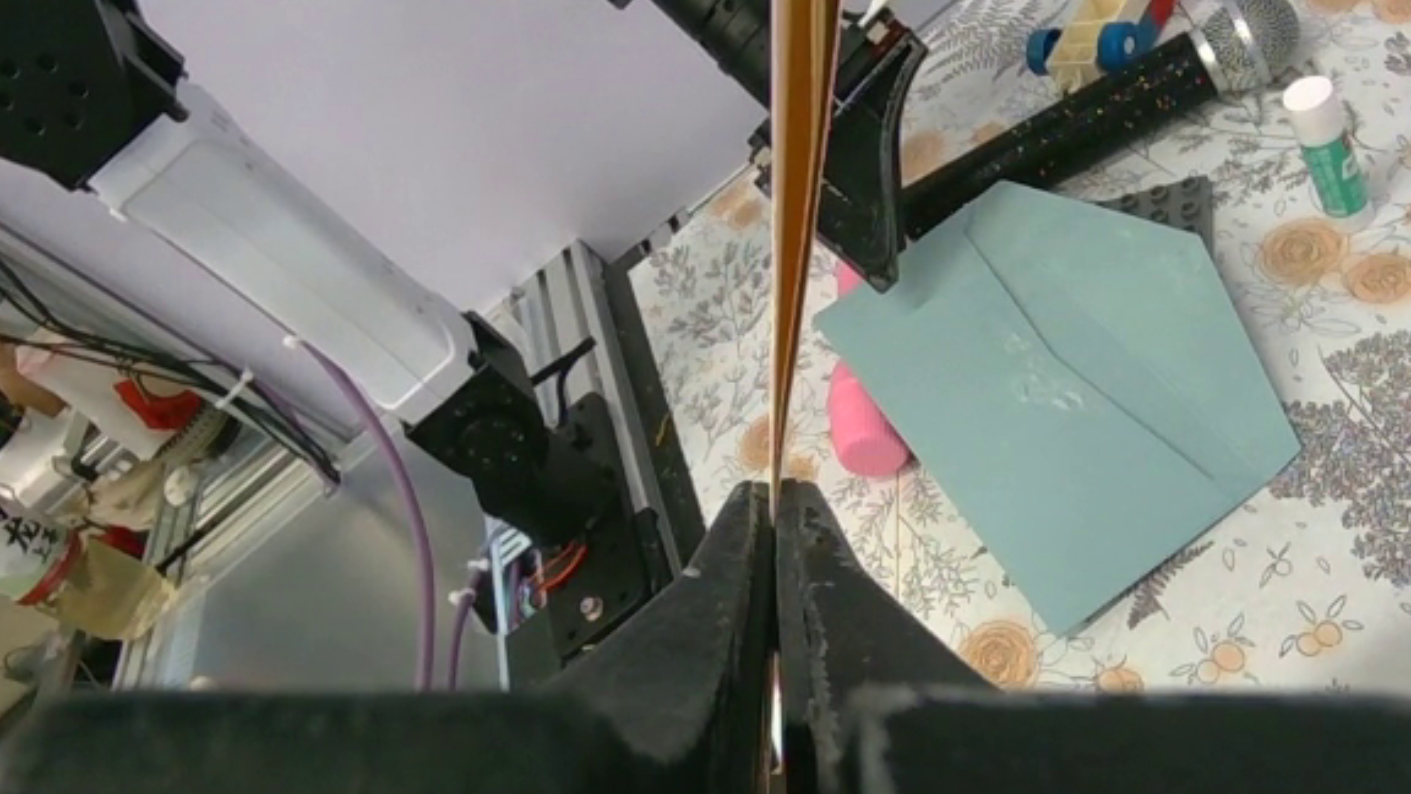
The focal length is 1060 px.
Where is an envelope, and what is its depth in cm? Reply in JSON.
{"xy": [1052, 359], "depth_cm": 50.6}
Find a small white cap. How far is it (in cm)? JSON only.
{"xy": [1311, 101], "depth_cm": 43.2}
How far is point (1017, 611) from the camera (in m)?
0.472
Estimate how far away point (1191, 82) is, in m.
0.552
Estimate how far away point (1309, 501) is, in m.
0.424
